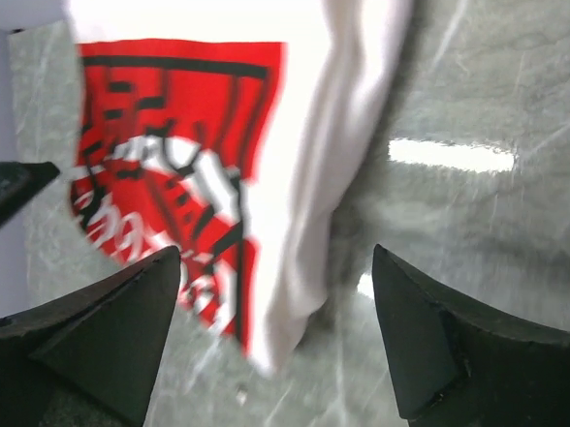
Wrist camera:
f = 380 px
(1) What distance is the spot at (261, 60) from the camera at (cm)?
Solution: 18.2 centimeters
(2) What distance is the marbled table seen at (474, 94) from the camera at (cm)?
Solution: 15.3 centimeters
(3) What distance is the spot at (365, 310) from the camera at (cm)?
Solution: 20.0 centimeters
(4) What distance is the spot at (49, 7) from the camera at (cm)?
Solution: 39.0 centimeters
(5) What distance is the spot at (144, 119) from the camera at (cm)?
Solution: 24.3 centimeters
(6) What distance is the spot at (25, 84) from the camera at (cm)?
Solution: 50.2 centimeters
